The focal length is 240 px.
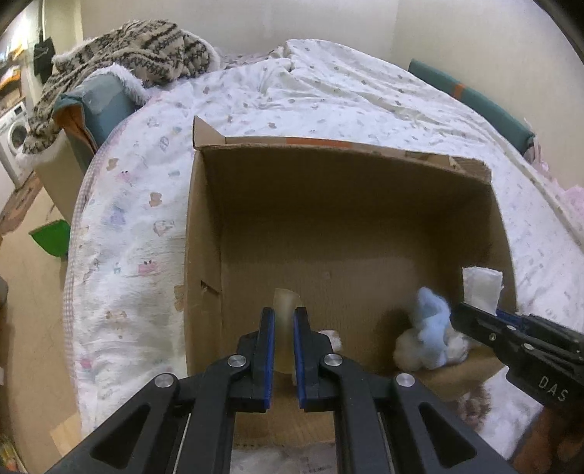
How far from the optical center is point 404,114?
677mm

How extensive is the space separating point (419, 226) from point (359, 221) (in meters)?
0.086

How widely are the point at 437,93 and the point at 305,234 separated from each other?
1123 mm

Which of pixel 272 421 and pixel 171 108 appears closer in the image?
pixel 272 421

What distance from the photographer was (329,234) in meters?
0.245

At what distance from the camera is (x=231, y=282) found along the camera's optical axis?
0.704 ft

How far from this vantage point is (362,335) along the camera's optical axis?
0.212 meters

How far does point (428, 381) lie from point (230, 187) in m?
0.237

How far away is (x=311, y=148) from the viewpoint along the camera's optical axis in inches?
5.89

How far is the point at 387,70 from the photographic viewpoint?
2.937 feet

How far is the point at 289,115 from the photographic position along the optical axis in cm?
55.7

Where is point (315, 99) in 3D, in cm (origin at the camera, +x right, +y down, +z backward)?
(7.5, -42.8, -64.8)

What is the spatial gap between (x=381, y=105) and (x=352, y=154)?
73.0cm

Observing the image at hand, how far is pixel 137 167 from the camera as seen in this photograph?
11.41 inches

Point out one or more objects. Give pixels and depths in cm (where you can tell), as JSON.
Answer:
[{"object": "teal cushion", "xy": [101, 105]}, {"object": "bed", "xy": [140, 221], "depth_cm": 26.2}, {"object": "open cardboard box", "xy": [325, 206], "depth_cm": 23.1}, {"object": "patterned knit blanket", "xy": [140, 52]}, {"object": "light blue plush", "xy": [432, 329], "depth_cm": 16.9}]

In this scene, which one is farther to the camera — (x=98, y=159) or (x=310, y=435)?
(x=98, y=159)

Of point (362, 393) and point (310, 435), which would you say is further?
point (310, 435)

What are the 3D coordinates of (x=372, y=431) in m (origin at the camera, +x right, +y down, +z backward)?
(0.022, 0.050, -0.043)
